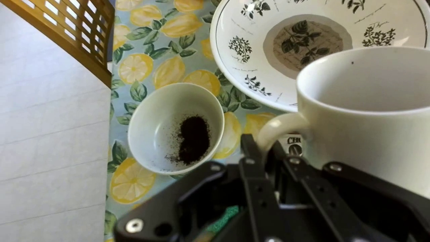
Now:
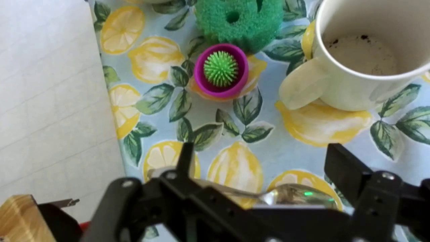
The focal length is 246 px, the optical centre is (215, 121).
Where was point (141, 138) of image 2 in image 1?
out of view
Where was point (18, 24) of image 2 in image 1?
[23, 71]
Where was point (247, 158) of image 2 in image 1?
out of view
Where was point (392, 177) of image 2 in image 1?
on the gripper
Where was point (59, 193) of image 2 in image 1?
out of view
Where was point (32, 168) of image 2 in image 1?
out of view
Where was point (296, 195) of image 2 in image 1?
out of view
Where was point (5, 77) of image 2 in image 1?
out of view
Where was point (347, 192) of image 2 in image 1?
on the gripper
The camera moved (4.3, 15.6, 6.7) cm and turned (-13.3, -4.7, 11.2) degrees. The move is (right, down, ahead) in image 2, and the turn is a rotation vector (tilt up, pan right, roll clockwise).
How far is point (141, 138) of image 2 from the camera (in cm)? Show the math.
Same point in image 1: out of view, so can't triangulate
Depth ≈ 31.5 cm
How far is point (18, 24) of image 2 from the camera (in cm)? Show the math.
Same point in image 1: (23, 71)
Lens distortion: small
Corrected for the turn = (23, 71) rotated by (13.3, 4.7, -11.2) degrees = (33, 51)
Disparity in y = 51 - 24 = 27 px
Pixels from centre = 51 - 121 = -70 px
Depth = (focal length · move down - pixels from centre · move ahead) / disparity = (246 · 15.6 - (-70) · 6.7) / 27 = (3837.6 - (-469)) / 27 = 4306.6 / 27 = 159.5 cm
